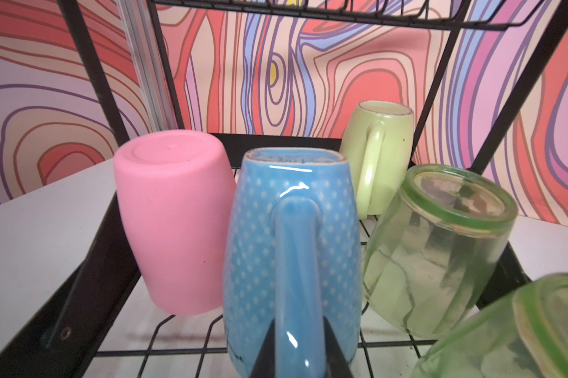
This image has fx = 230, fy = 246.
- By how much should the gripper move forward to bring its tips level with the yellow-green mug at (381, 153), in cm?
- Estimated 15.6 centimeters.
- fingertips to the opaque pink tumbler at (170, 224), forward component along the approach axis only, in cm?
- About 4.4 centimeters.
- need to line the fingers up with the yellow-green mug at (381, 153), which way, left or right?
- The answer is right.
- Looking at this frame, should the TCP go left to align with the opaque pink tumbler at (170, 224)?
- Yes.
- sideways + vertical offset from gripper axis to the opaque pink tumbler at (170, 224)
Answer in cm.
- You'd move 6.6 centimeters to the left and 2.2 centimeters up.
